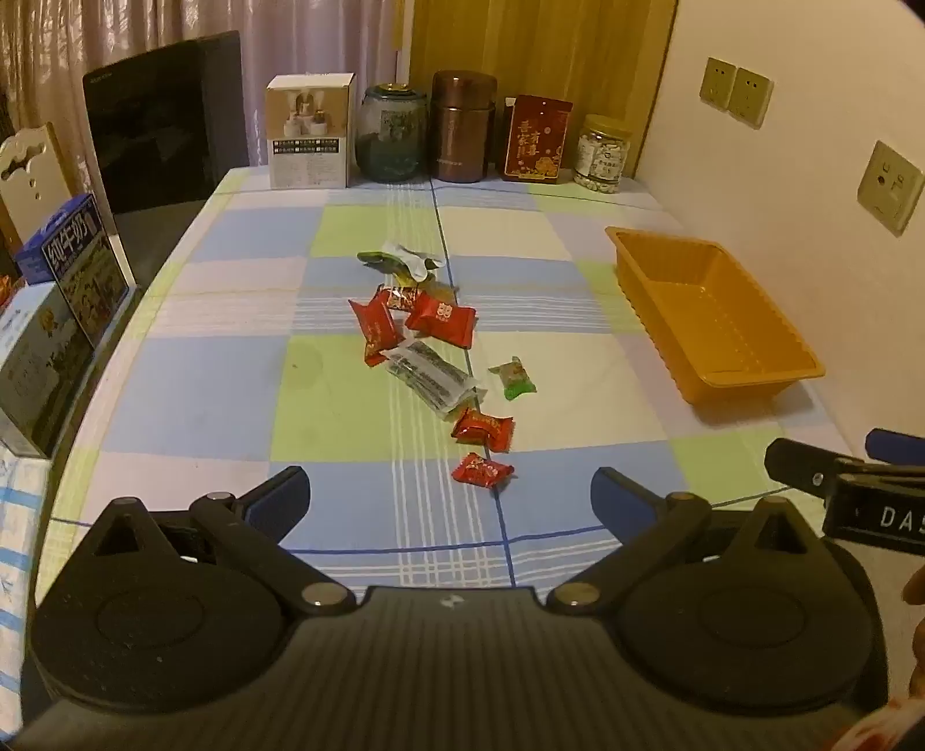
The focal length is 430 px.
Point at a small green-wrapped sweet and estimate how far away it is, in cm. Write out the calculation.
Location: (515, 379)
Opposite edges: (503, 364), (521, 394)
Span in pixels = √((521 - 503)² + (394 - 364)²) = 35 px
Physical span ≈ 3.3 cm
Depth = focal length · physical span / span in pixels = 430 · 3.3 / 35 = 40.5 cm
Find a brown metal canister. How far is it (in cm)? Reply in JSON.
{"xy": [463, 95], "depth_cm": 60.6}
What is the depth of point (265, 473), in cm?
30.8
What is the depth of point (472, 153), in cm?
68.1
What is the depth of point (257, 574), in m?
0.063
